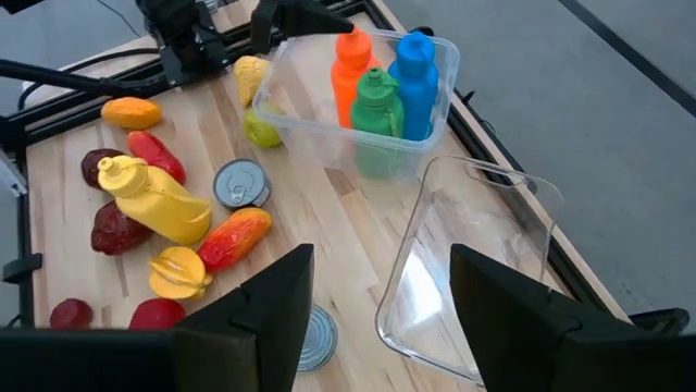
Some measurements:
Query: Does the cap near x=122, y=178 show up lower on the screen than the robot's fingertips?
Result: no
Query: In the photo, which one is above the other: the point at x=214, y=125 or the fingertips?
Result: the point at x=214, y=125
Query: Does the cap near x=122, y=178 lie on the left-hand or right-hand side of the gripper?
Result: left
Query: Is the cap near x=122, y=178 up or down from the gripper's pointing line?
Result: down
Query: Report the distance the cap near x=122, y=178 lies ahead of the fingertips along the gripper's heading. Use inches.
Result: 11 in
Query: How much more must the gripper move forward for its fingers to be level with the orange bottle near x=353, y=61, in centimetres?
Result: 40 cm
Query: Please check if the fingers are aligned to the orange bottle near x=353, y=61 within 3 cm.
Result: no
